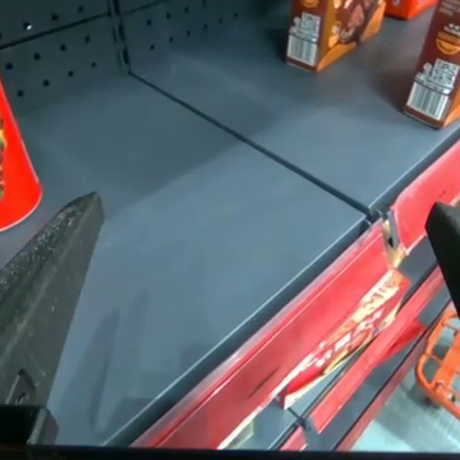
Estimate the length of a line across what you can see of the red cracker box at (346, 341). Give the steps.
Actual span ≈ 24.1 cm
Opposite edges: (285, 406), (406, 279)
Span in pixels = √((406 - 285)² + (406 - 279)²) = 175 px
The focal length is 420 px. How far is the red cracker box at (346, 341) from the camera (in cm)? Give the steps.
Depth = focal length × actual span / span in pixels = 420 × 24.1 / 175 = 57.8 cm
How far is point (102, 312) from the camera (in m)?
0.22
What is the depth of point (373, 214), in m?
0.28
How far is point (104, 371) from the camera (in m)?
0.20
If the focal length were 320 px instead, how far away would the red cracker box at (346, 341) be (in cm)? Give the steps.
Depth = focal length × actual span / span in pixels = 320 × 24.1 / 175 = 44.1 cm
